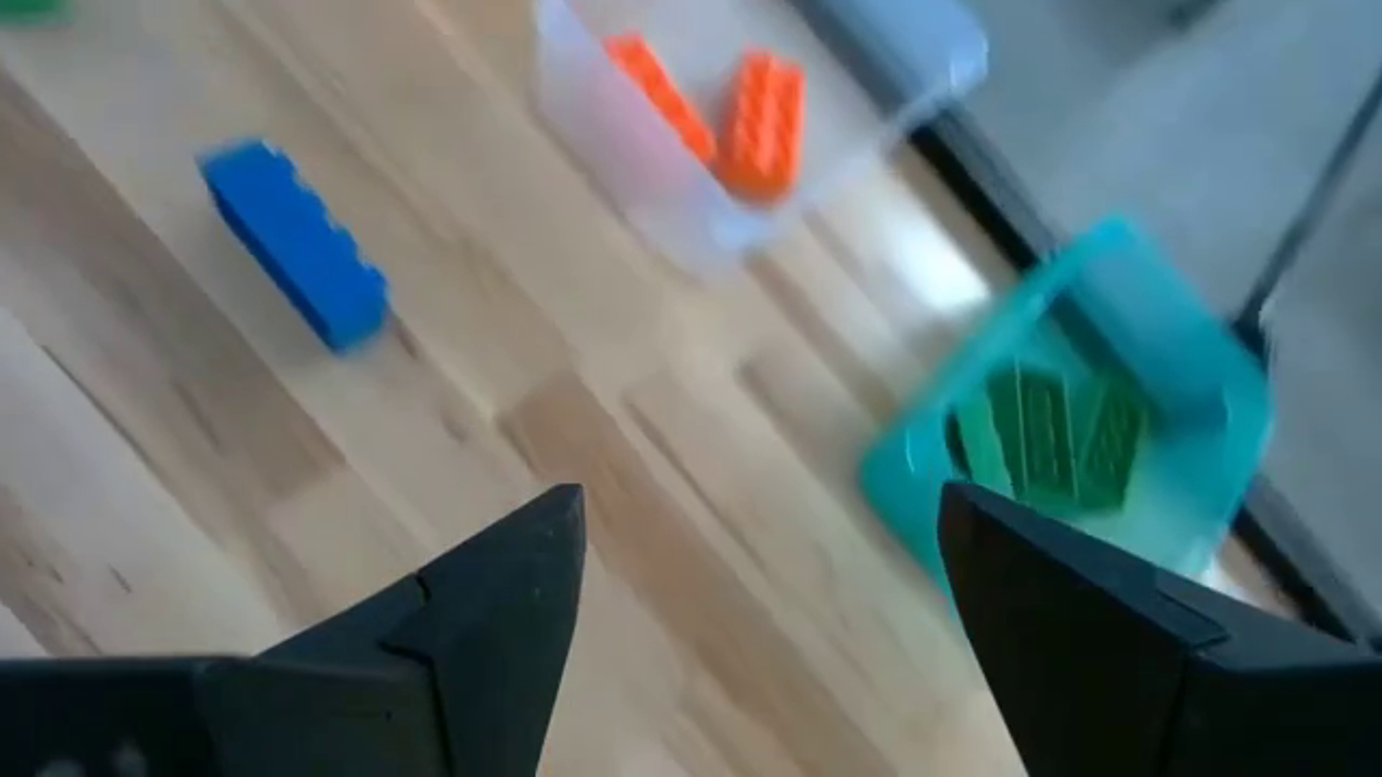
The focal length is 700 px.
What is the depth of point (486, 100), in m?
0.29
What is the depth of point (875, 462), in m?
0.29
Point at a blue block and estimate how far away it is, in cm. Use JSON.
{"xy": [281, 223], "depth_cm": 21.7}
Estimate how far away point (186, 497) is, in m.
0.21
